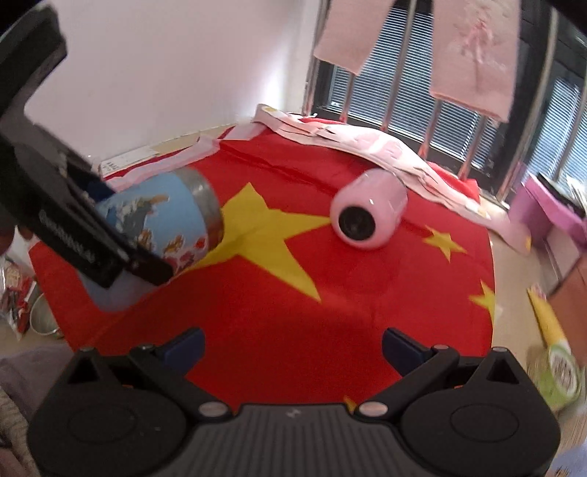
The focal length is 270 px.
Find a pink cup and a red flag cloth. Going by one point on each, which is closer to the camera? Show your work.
Pink cup: at (365, 209), depth ≈ 29.1 cm
Red flag cloth: at (278, 343), depth ≈ 22.0 cm
Depths: 22.0 < 29.1
Answer: red flag cloth
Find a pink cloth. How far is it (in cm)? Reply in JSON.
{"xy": [473, 83], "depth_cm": 41.2}
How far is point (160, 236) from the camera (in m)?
0.163
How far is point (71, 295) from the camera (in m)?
0.209
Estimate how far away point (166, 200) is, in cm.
16.8
